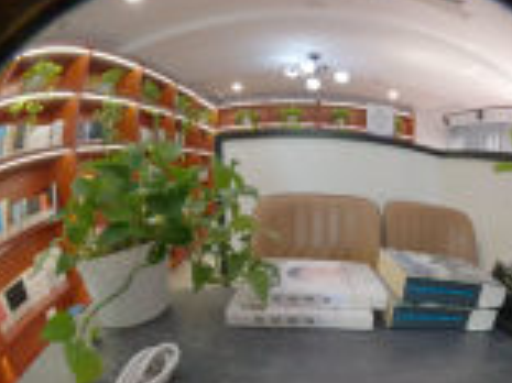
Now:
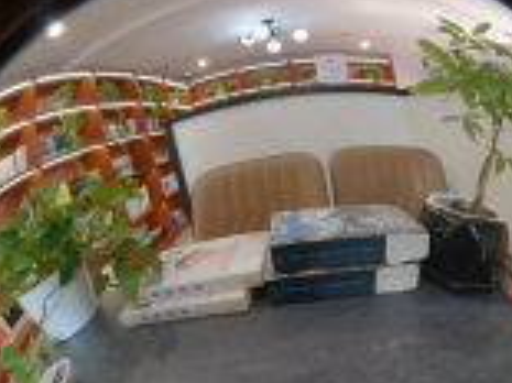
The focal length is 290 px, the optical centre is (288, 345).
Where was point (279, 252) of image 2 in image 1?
[411, 283]
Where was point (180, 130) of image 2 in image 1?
[228, 149]
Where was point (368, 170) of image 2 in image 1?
[413, 224]
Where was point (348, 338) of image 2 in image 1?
[462, 361]
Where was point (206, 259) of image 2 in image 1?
[322, 275]
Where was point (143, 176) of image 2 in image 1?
hidden
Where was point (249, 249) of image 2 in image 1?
[362, 275]
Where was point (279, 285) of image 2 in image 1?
[402, 312]
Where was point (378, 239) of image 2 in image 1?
[477, 287]
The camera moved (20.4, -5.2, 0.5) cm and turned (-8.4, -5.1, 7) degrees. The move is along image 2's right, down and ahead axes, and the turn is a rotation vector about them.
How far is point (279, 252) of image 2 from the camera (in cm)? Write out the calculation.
Match in image 1: (411, 283)
Lens distortion: too large to triangulate
Estimated depth ≈ 33.9 cm
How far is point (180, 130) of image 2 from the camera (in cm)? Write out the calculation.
Match in image 1: (228, 149)
Lens distortion: too large to triangulate
Estimated depth ≈ 103.3 cm
